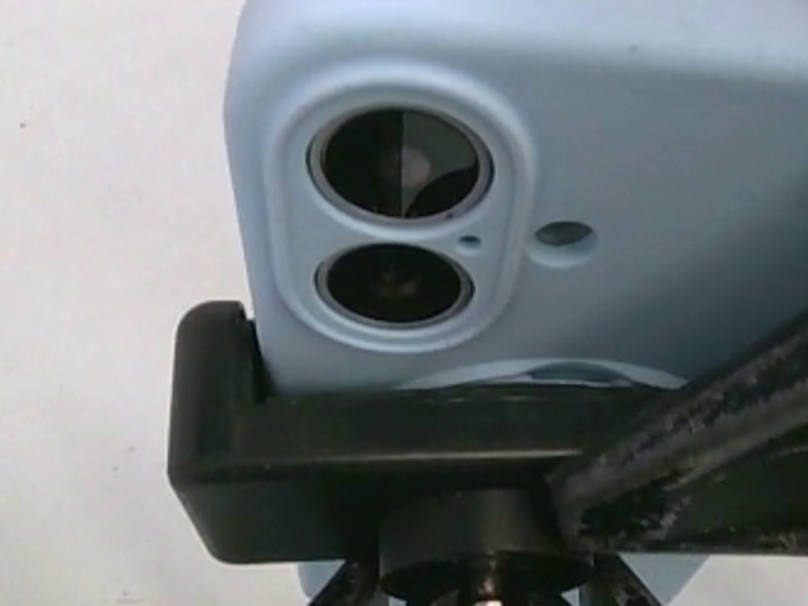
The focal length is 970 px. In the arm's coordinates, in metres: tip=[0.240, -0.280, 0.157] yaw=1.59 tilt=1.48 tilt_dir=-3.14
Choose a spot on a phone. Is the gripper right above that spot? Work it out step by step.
Phone: at (523, 161)
Spot straight below the gripper: (489, 540)
Error right in the image ≈ -0.006 m, ignoring height (the point only appears right of the landing spot because of the viewpoint)
Error up in the image ≈ -0.001 m
Image right, in the arm's axes = (cos(yaw), sin(yaw)) = (cos(1.59), sin(1.59)) = (-0.019, 1.000)
Image up, in the arm's axes = (-sin(yaw), cos(yaw)) = (-1.000, -0.019)
Move = error right · image right + error up · image up = -0.006 · (-0.019, 1.000) + (-0.001) · (-1.000, -0.019) = (0.001, -0.006) m
New position = tip + move = (0.240, -0.280) + (0.001, -0.006) = (0.241, -0.286) m
Length of the move = √(0.001² + (-0.006)²) = 0.006 m
Lined up (within 0.02 m)? 0.006 < 0.02, so yes
